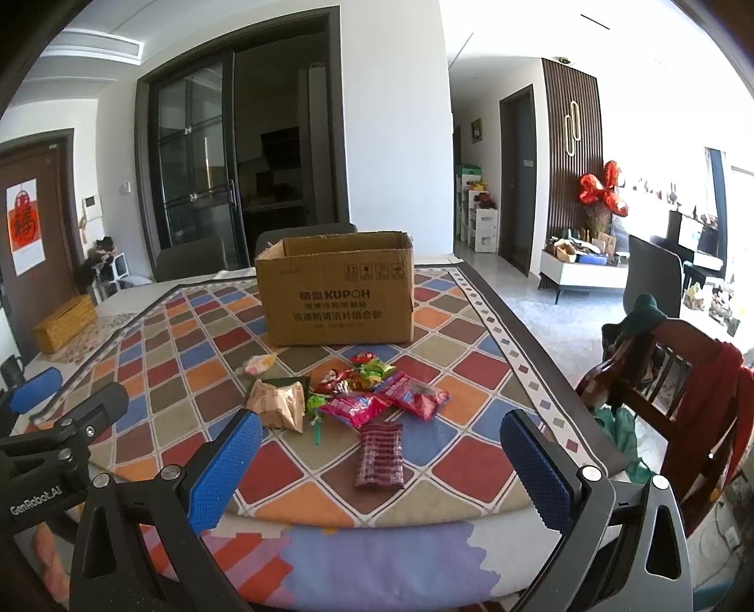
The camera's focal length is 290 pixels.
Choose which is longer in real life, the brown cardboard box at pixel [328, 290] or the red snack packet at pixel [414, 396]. brown cardboard box
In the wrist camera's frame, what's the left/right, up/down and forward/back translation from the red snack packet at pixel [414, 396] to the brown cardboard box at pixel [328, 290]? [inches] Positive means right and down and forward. -4.5, -5.2, 3.1
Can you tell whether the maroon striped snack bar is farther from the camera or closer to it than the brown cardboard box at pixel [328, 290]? closer
